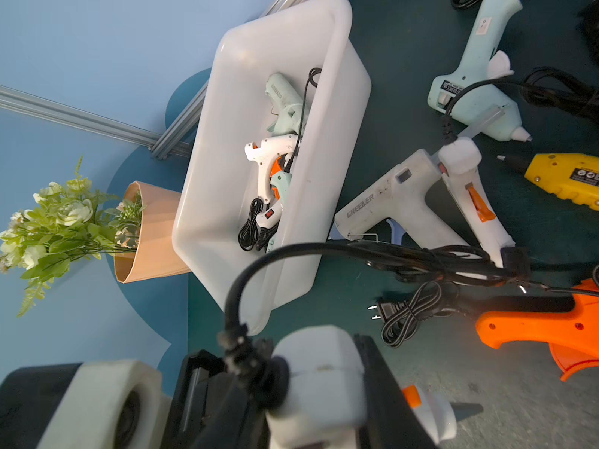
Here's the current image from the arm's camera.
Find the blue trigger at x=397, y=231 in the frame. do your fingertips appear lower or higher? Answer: The fingertips are lower in the frame.
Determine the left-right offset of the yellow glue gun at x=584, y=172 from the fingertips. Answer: Should be 22.7 cm to the right.
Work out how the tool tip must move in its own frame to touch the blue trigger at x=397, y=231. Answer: It's 11.2 cm to the right, 6.8 cm down and 20.3 cm forward.
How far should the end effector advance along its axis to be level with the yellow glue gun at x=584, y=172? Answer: 13.5 cm from the fingertips.
